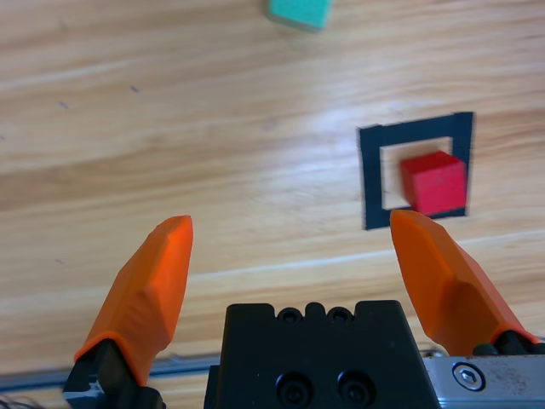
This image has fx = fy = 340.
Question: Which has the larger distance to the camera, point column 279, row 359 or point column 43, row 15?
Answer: point column 43, row 15

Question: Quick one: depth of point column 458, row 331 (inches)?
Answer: 3.7

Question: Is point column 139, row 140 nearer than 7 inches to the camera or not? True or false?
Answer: false

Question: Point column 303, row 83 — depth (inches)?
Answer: 11.2

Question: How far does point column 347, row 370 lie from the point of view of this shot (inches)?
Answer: 2.5

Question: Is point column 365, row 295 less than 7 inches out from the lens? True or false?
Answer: false

